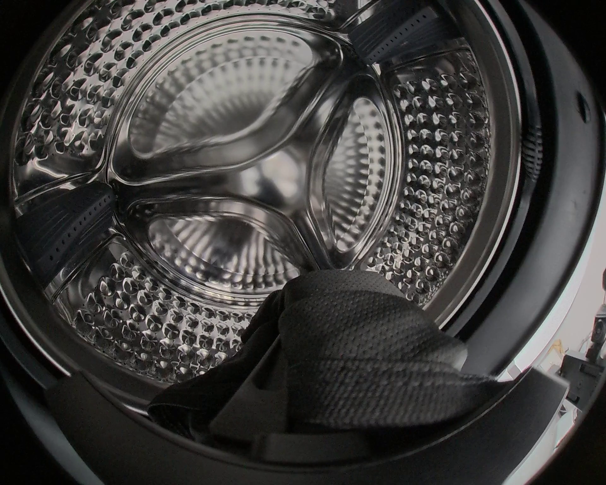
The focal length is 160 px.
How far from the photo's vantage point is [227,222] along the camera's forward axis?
8.89 inches

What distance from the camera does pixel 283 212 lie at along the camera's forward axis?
0.783 feet

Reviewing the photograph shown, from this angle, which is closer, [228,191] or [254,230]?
[228,191]

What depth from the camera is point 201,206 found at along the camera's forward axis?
0.202 meters

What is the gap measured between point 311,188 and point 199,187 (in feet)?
0.510

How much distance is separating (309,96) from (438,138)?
202 mm

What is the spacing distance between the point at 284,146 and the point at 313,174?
0.056 m

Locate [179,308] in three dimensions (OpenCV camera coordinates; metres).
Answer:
(-0.195, 0.106, 0.210)

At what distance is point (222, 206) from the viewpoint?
20.9cm

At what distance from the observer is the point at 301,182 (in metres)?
0.222

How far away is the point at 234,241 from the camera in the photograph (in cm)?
24.8

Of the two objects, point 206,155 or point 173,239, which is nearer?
point 206,155

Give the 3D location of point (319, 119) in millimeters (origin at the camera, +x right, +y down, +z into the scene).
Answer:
(23, -164, 188)

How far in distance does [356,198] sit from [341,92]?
0.592ft

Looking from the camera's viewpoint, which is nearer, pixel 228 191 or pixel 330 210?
pixel 228 191

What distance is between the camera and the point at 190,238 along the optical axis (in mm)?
224

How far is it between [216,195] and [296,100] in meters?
0.164

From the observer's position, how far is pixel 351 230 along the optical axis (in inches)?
12.78

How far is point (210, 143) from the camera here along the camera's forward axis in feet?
0.542

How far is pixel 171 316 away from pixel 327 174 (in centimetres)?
31.8

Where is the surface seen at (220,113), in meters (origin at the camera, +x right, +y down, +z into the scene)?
(-0.102, -0.161, 0.158)
